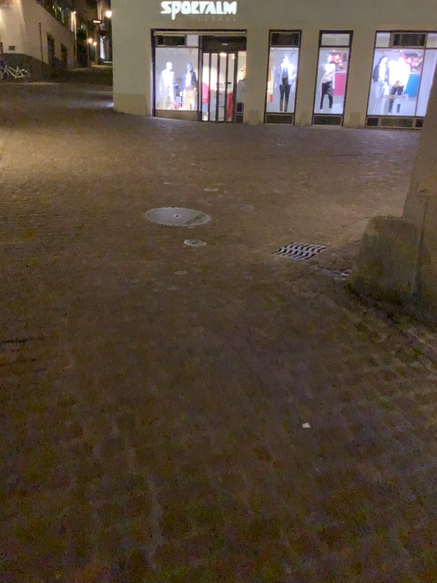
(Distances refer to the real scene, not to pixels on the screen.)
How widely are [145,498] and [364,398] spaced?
1158mm

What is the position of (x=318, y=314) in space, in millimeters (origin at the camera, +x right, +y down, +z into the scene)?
(642, 185, 3055)

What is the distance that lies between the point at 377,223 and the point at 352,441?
1847mm

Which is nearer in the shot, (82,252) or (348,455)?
(348,455)

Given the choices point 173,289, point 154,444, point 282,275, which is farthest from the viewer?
point 282,275

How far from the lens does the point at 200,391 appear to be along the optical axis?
7.29ft

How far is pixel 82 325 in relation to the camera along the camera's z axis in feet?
8.87

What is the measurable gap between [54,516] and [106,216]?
3588 millimetres

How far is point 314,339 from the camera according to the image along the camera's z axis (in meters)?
2.76

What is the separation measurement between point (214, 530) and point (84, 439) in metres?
0.63

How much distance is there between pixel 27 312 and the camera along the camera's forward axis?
2.82 meters

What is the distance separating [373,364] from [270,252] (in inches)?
69.4

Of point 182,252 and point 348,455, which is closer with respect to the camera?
point 348,455

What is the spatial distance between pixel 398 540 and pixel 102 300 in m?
2.09

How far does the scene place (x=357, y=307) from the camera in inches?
125

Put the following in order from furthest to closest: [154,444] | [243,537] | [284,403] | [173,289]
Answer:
1. [173,289]
2. [284,403]
3. [154,444]
4. [243,537]

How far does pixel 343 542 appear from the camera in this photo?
1539mm

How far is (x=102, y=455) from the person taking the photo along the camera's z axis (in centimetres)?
179

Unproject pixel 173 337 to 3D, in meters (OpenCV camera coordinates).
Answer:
(-0.25, 0.29, 2.66)

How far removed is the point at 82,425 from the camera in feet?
6.34

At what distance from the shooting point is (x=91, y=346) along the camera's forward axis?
8.23 ft

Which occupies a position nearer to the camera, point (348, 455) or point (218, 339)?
point (348, 455)

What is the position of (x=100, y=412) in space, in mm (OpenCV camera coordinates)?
(-493, 533, 2018)
